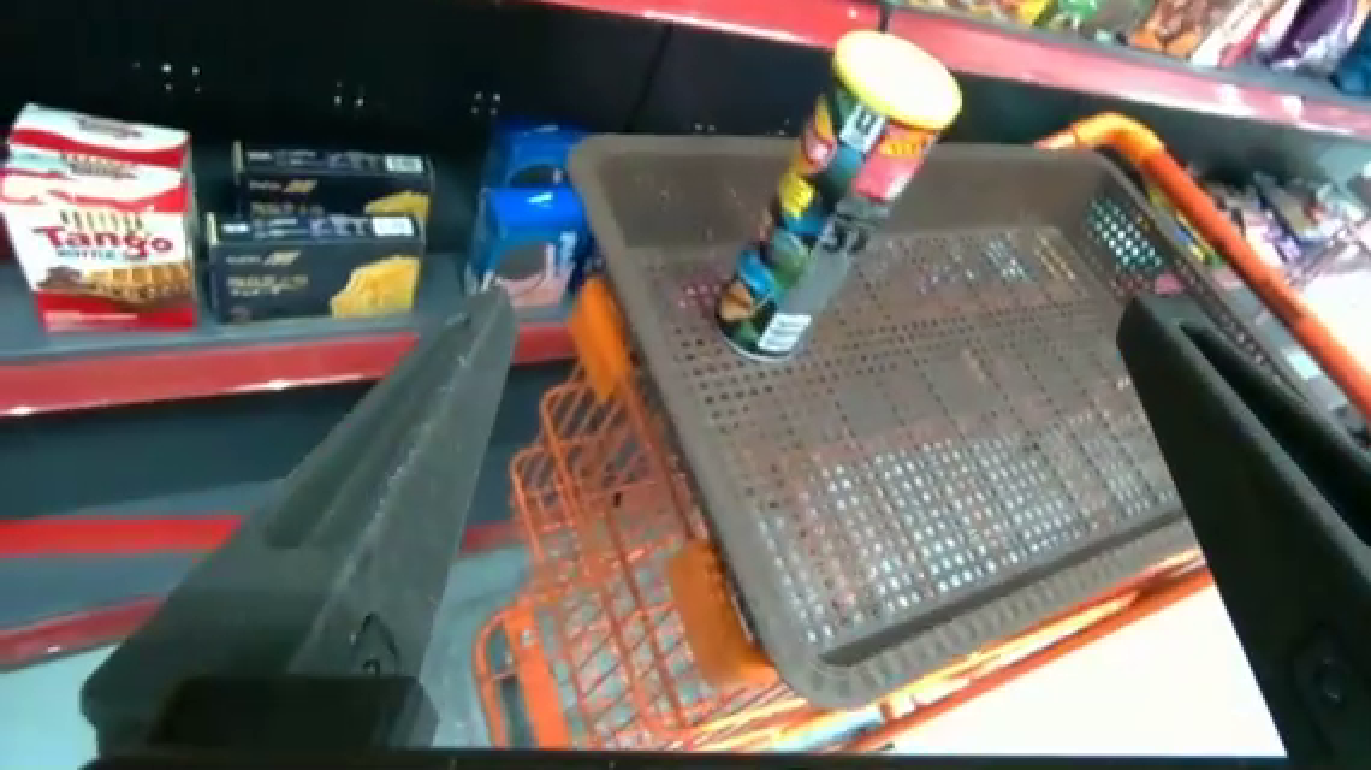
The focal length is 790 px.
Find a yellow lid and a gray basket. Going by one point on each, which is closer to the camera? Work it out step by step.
Yellow lid: at (891, 70), depth ≈ 41.5 cm
Gray basket: at (927, 468), depth ≈ 53.8 cm
Compare the depths: 41.5 < 53.8
Answer: yellow lid
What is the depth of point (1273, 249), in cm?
171.6
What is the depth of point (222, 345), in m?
0.669
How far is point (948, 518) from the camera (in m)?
0.520
